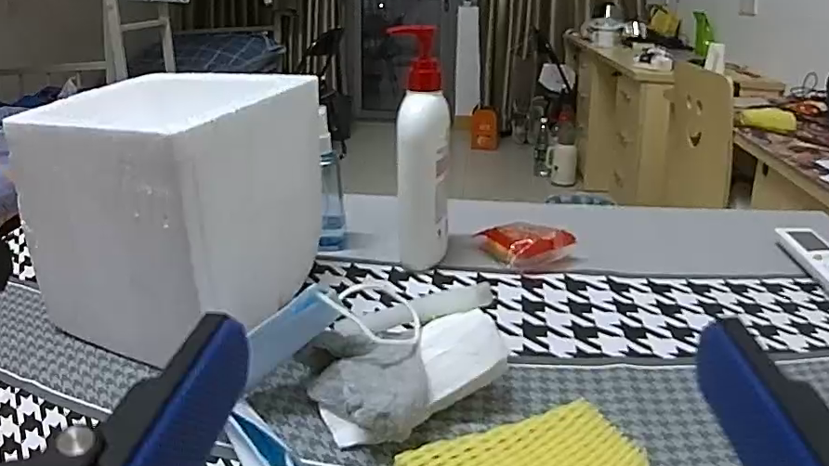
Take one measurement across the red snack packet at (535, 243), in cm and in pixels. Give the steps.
Physical span ~ 7.9 cm
Endpoints: (483, 247), (575, 240)
Apparent span = sqrt((575 - 483)**2 + (247 - 240)**2) = 92 px
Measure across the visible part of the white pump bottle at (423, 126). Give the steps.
Physical span ~ 19.4 cm
Endpoints: (423, 27), (423, 268)
Apparent span = 268 - 27 = 241 px
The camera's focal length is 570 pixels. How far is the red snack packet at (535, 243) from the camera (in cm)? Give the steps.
Distance = focal length * physical span / apparent span = 570 * 7.9 / 92 = 48.9 cm
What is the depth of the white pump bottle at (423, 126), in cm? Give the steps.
Distance = focal length * physical span / apparent span = 570 * 19.4 / 241 = 45.9 cm
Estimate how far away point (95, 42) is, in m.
2.832
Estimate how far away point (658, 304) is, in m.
0.416
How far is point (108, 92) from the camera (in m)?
0.374
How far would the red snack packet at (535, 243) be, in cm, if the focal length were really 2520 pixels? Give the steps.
Distance = focal length * physical span / apparent span = 2520 * 7.9 / 92 = 216.4 cm
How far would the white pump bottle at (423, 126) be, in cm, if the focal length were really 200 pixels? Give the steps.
Distance = focal length * physical span / apparent span = 200 * 19.4 / 241 = 16.1 cm
